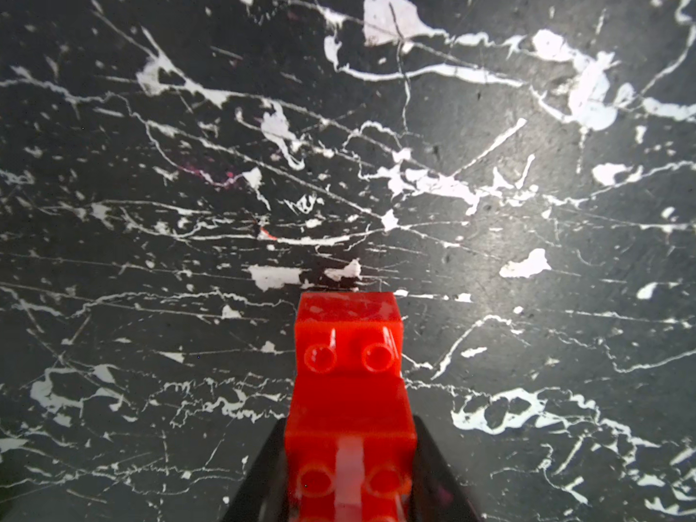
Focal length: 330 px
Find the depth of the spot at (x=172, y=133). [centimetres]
10.6cm.
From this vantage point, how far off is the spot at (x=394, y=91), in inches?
I'd say 4.1in.
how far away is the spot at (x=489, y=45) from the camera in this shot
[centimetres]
It's roughly 9.9cm from the lens.
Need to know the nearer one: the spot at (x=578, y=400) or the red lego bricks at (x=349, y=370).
The red lego bricks at (x=349, y=370) is closer to the camera.
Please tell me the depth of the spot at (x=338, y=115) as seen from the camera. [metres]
Its depth is about 0.105m.
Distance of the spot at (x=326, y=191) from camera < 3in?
no
